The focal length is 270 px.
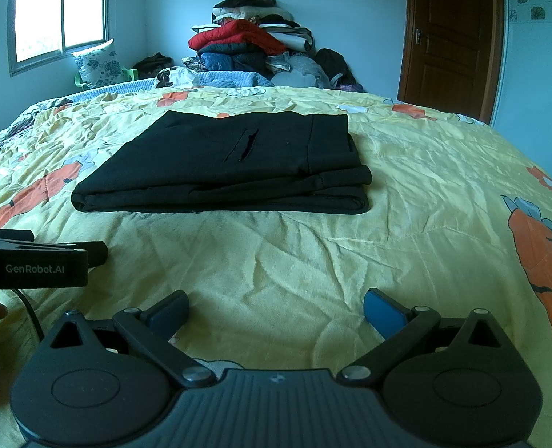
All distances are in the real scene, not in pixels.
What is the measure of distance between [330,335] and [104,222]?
19.9cm

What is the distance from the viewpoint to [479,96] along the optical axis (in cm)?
169.1

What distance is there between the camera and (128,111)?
0.53 meters

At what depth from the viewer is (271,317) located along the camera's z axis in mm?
135

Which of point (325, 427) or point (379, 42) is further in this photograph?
point (379, 42)

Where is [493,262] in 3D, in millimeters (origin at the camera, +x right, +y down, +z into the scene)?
(165, 28, 156)

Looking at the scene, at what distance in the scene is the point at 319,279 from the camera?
0.509 ft

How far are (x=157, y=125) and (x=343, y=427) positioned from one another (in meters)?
0.38

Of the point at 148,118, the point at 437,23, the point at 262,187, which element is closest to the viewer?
the point at 262,187

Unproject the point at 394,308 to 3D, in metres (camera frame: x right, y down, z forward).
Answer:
(0.049, 0.035, 0.102)

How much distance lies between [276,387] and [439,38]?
2564 millimetres

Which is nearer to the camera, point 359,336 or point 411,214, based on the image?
point 359,336

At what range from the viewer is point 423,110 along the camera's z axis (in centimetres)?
52.0

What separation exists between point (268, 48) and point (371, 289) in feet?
6.53

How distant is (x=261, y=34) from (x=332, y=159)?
187.7 centimetres

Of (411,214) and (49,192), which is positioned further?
(49,192)

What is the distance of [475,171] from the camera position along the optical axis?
0.917 ft

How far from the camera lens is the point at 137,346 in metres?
0.06

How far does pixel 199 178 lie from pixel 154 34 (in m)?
3.10

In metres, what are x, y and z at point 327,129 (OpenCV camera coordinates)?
(0.055, -0.102, 0.277)

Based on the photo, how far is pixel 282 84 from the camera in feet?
5.64

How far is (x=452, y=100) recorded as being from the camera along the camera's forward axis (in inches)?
71.55

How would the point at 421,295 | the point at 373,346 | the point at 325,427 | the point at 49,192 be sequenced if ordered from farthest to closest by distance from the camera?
the point at 49,192 → the point at 421,295 → the point at 373,346 → the point at 325,427
